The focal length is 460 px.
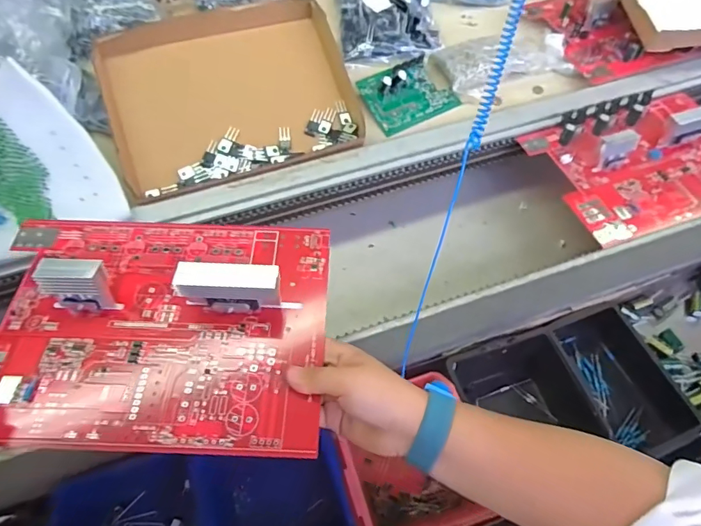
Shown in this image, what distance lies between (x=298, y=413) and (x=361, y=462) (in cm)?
17.1

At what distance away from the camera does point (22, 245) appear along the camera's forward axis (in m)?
0.423

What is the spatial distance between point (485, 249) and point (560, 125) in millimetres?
205

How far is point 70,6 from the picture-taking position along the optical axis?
2.268 feet

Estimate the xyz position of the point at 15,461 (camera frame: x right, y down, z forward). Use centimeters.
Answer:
(-30.8, 18.2, 41.9)

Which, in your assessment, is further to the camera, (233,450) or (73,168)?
(73,168)

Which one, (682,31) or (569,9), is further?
(569,9)

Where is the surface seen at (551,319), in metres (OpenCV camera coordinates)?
(0.216, 0.061, 0.496)

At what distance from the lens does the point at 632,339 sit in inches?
20.42

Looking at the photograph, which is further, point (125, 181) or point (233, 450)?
point (125, 181)

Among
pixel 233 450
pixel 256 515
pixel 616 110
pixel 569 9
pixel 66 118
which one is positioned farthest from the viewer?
pixel 569 9

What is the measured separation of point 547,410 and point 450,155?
350 millimetres

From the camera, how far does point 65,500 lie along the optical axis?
403 millimetres

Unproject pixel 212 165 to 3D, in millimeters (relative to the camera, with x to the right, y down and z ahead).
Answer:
(-189, -133, 627)

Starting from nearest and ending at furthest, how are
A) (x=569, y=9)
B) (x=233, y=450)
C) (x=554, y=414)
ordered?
(x=233, y=450) → (x=554, y=414) → (x=569, y=9)

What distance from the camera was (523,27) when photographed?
782 mm

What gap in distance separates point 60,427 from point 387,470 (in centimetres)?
29.3

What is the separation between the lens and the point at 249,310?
1.229ft

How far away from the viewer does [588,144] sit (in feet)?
2.091

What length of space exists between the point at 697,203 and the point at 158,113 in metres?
0.735

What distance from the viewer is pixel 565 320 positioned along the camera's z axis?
19.67 inches

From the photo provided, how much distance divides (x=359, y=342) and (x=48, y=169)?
449mm

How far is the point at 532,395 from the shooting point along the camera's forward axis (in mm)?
507
